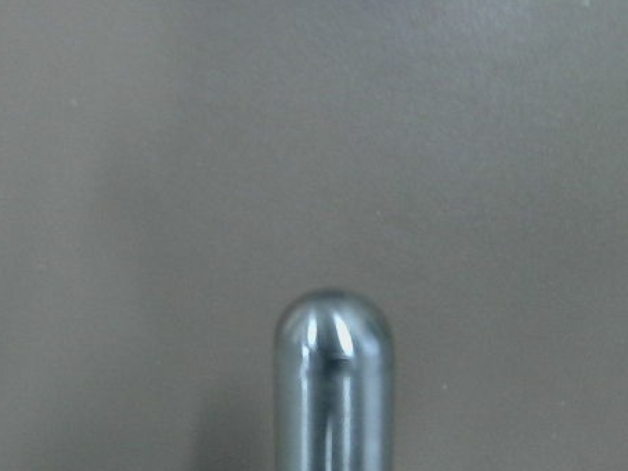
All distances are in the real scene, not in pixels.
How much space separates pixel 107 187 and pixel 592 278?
0.172 m

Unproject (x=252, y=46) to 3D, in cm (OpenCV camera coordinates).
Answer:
(-2.2, -6.7, 22.4)

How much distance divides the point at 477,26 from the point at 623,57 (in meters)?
0.050

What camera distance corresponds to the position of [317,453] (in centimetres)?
12.8

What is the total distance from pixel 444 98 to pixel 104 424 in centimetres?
16.6

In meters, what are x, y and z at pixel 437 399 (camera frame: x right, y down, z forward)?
(0.042, 0.057, 0.225)

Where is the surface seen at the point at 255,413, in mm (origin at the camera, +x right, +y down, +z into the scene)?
(-21, 63, 225)

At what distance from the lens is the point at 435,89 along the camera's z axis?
22.4 centimetres

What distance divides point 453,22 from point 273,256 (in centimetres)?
10.3

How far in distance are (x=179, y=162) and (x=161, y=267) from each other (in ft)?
0.125

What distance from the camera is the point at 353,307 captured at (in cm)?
15.0

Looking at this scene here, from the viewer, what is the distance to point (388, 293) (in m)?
0.225

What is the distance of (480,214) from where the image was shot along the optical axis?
225 millimetres

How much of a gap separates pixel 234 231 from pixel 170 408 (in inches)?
2.62

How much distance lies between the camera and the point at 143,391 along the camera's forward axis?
225 millimetres

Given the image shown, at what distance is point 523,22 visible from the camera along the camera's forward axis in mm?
224

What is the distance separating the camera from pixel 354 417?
0.130 metres

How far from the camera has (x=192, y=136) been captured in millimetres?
225
